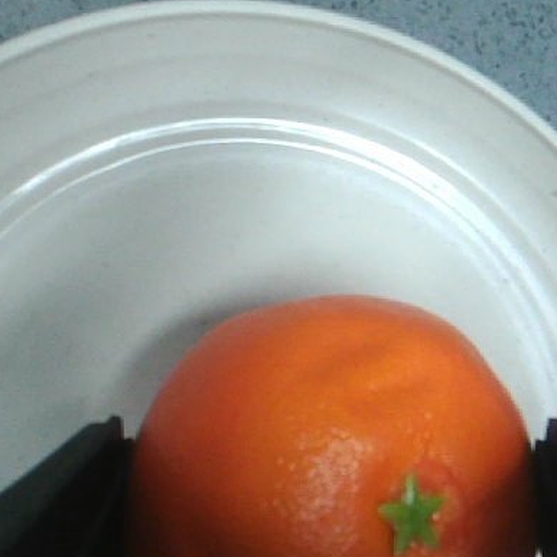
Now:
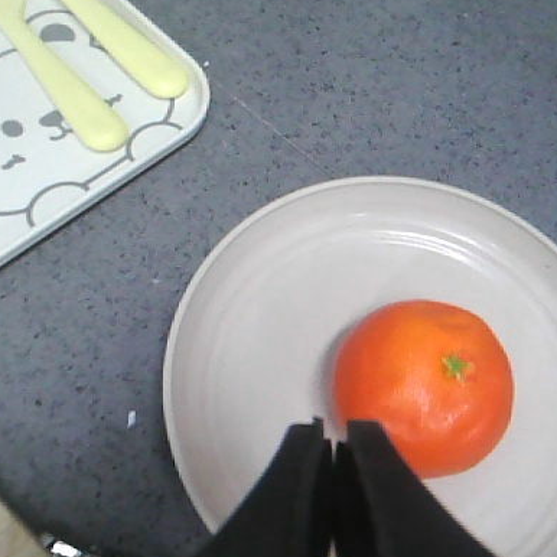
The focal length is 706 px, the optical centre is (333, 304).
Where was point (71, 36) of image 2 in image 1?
out of view
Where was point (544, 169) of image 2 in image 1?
out of view
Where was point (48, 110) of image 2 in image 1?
out of view
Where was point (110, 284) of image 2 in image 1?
out of view
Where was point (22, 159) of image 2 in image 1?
out of view
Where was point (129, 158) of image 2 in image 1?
out of view
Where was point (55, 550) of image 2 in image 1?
out of view
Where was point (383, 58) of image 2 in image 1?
out of view
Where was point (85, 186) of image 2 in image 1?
out of view
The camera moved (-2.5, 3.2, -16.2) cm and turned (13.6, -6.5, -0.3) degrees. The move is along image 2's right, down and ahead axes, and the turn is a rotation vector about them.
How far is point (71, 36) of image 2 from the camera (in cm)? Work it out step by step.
Match in image 1: out of view, so can't triangulate
Depth by eye ~ 36.4 cm
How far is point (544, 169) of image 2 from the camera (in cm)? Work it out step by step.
Match in image 1: out of view, so can't triangulate
Depth by eye ~ 38.3 cm
